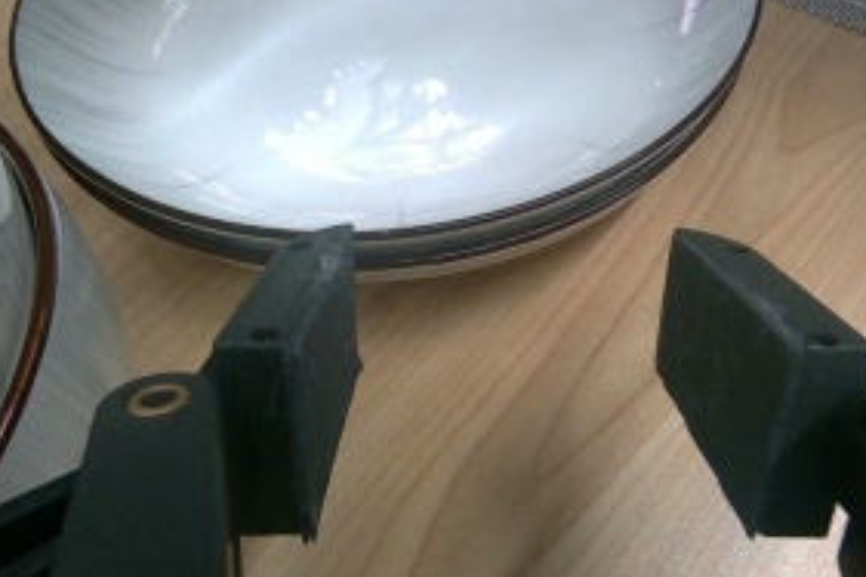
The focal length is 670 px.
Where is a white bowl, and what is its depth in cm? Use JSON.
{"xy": [392, 63], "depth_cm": 18.4}
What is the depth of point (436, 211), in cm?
14.7
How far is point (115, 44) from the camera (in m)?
0.178
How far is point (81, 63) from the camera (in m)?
0.166
